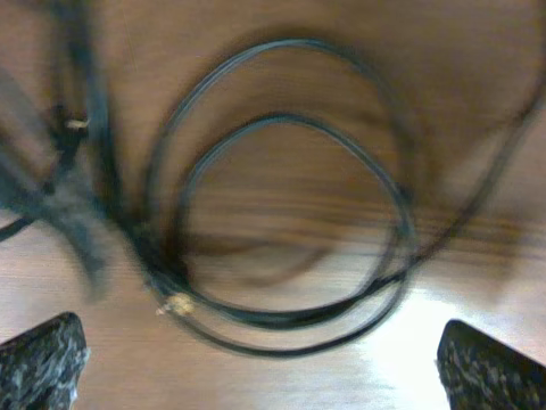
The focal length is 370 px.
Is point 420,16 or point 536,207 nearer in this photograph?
point 420,16

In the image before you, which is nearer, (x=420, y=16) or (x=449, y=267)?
(x=420, y=16)

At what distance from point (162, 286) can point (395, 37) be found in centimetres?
20.9

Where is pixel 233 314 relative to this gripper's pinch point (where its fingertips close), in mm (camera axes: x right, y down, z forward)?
(-24, 39, 150)

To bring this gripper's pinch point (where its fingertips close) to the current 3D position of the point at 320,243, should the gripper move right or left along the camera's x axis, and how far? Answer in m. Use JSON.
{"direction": "right", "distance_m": 0.033}

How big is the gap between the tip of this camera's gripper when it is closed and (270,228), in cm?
14.2

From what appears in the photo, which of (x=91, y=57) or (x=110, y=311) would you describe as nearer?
(x=91, y=57)

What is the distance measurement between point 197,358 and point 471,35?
0.895 feet

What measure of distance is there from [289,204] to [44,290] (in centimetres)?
15.9

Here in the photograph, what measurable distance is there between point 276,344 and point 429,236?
0.429 ft

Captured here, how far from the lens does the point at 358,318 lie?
0.871 ft

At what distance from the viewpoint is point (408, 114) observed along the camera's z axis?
23.3 centimetres

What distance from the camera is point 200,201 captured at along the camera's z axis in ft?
0.73

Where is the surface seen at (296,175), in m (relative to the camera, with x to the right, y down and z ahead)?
(0.014, -0.018, 0.230)

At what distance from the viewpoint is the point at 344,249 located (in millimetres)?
249

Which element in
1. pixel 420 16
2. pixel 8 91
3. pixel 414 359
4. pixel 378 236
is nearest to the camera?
pixel 8 91

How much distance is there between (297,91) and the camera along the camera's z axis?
0.713 ft

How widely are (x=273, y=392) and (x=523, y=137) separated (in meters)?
0.25

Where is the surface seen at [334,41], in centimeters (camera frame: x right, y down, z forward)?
(3.6, -9.5, 21.4)

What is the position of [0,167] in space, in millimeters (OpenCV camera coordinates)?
(-150, -20, 200)

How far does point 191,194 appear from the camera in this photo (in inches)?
8.74

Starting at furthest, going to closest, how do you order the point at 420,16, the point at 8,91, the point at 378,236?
the point at 378,236, the point at 420,16, the point at 8,91

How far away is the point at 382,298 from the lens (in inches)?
10.42

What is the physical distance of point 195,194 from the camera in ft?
0.73

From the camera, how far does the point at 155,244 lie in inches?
8.89

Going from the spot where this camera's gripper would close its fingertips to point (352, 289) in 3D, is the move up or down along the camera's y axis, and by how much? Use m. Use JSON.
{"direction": "down", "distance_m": 0.025}

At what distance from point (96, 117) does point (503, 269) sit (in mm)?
296
